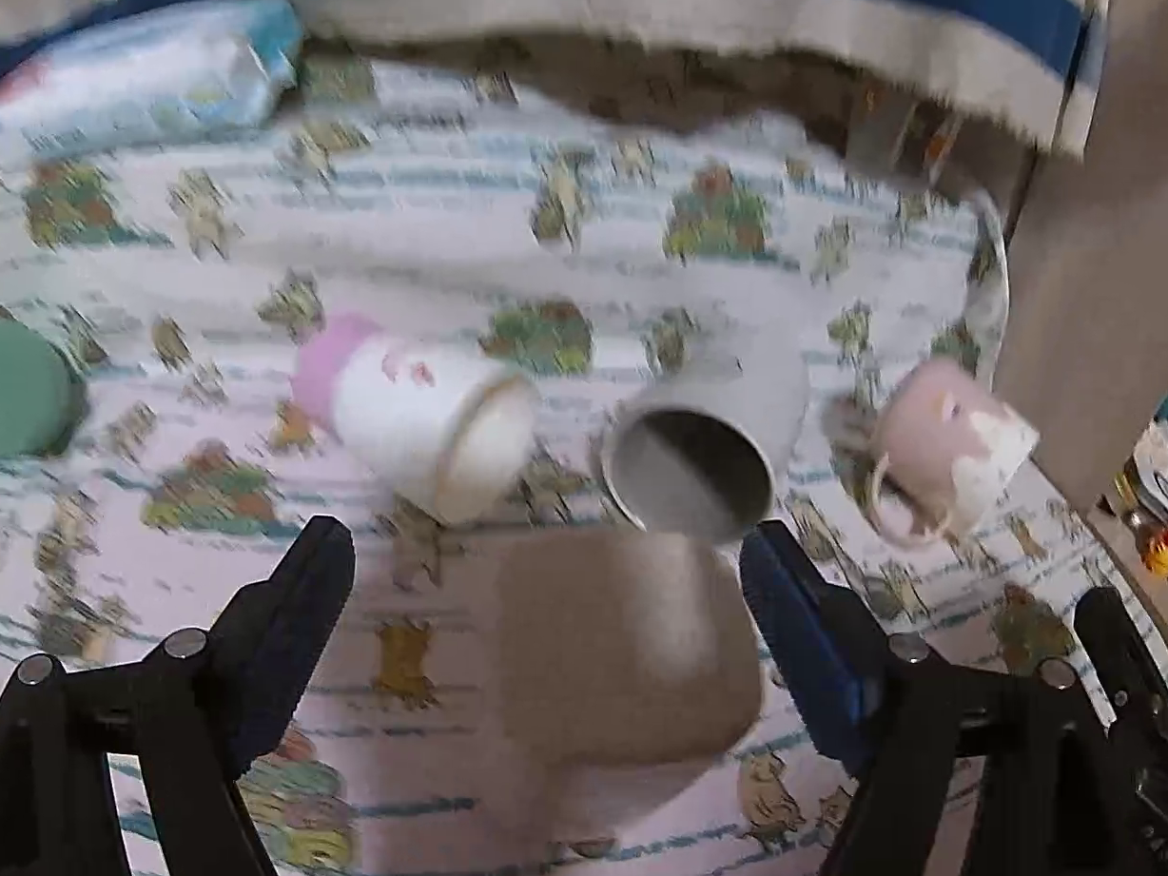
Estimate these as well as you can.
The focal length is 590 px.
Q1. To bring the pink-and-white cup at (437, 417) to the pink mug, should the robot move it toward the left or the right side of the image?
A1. Right

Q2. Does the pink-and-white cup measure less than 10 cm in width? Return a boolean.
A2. True

